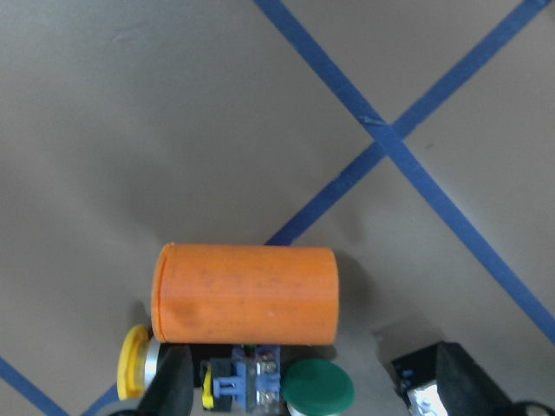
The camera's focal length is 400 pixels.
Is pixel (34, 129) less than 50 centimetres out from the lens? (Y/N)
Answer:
Y
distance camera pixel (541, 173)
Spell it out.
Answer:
twenty-one centimetres
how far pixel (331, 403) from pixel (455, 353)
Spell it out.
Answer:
nine centimetres
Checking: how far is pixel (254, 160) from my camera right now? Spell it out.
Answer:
twenty-one centimetres
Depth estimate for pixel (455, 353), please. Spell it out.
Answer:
thirteen centimetres
